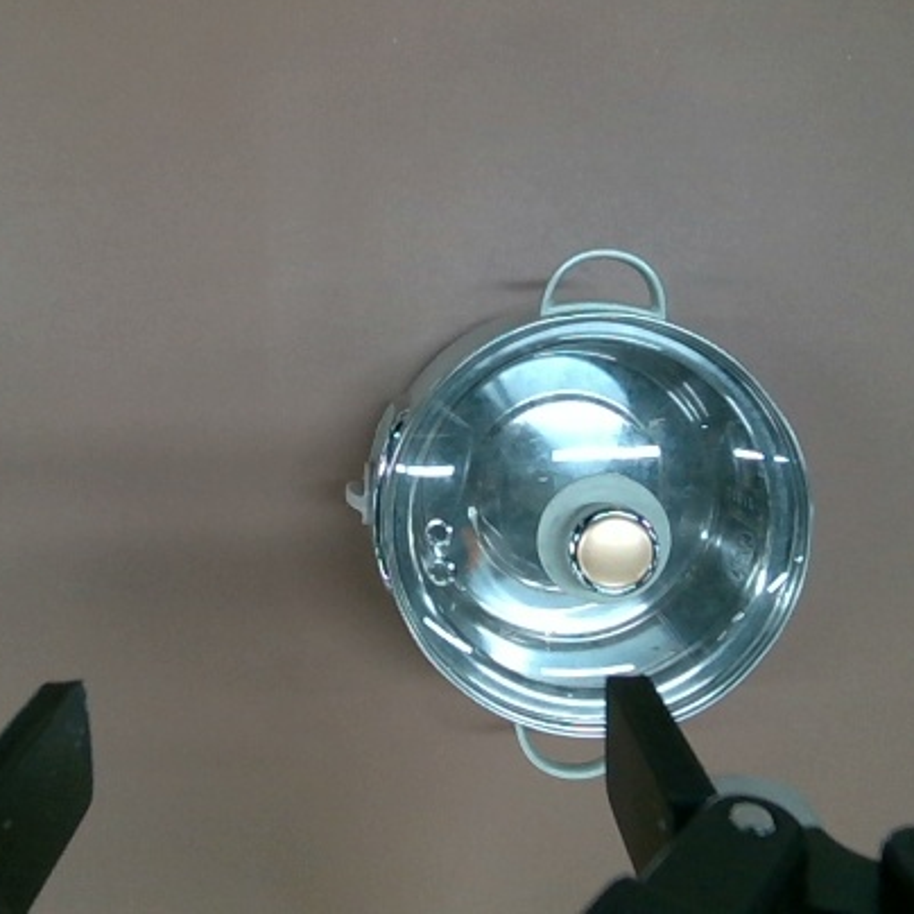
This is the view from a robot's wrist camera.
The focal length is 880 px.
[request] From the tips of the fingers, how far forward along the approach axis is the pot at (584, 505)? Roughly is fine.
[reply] Something like 11 in.
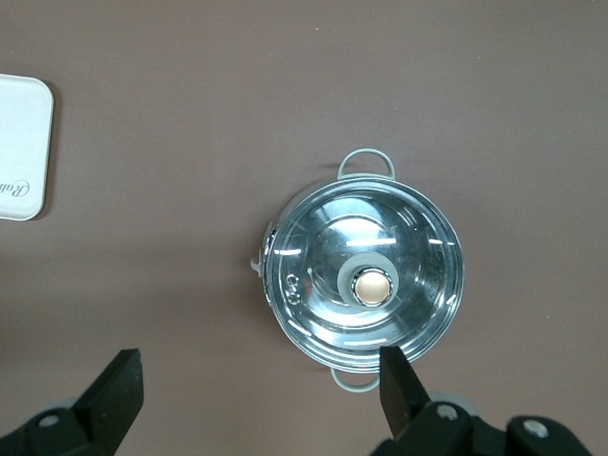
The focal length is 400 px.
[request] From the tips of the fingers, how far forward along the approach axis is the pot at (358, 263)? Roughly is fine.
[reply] Something like 11 in.
